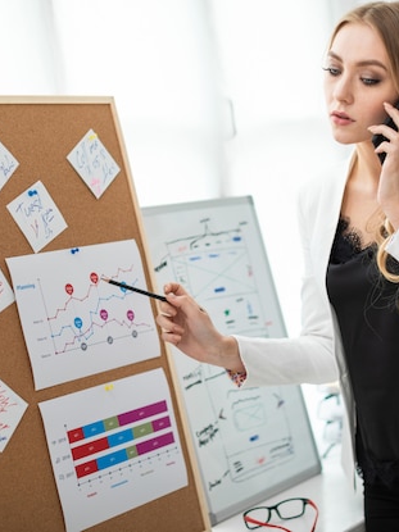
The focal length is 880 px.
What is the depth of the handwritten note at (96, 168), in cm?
193.2
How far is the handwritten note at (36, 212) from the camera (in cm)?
180.2
